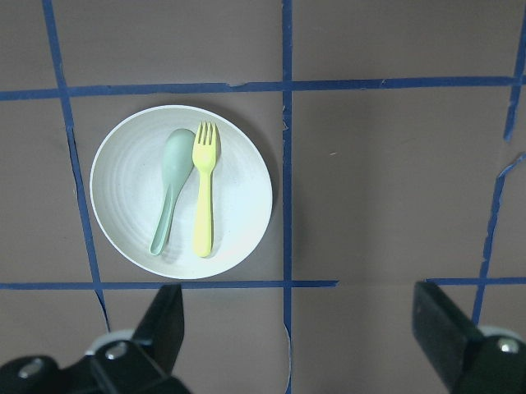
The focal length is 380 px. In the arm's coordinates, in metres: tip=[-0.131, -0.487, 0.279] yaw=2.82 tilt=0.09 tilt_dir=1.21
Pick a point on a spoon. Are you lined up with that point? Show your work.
Spoon: at (177, 164)
Going straight down, the gripper lands at: (286, 155)
Offset right in the image ≈ -0.117 m
Offset up in the image ≈ -0.003 m
Image right, in the arm's axes = (cos(yaw), sin(yaw)) = (cos(2.82), sin(2.82)) = (-0.949, 0.316)
Image up, in the arm's axes = (-sin(yaw), cos(yaw)) = (-0.316, -0.949)
Move = offset right * image right + offset up * image up = -0.117 * (-0.949, 0.316) + (-0.003) * (-0.316, -0.949) = (0.112, -0.034) m
Goal = tip + move = (-0.131, -0.487) + (0.112, -0.034) = (-0.019, -0.521) m
Length of the move = sqrt(0.112^2 + (-0.034)^2) = 0.117 m
Lined up (within 0.02 m)? 0.117 >= 0.02, so no
